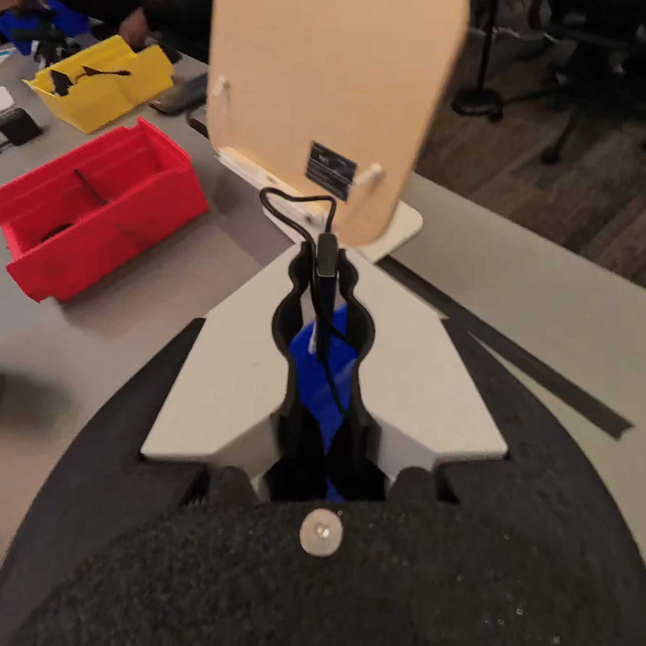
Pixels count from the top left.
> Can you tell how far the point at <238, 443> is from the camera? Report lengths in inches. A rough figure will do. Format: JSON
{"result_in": 3}
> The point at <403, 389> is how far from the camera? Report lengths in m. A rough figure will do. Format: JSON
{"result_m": 0.08}
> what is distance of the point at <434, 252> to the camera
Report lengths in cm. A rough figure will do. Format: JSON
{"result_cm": 48}
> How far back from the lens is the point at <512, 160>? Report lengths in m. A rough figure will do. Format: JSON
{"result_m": 1.47}
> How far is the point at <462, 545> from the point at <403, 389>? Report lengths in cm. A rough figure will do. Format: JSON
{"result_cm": 3}
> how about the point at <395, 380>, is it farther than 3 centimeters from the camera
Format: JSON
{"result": true}
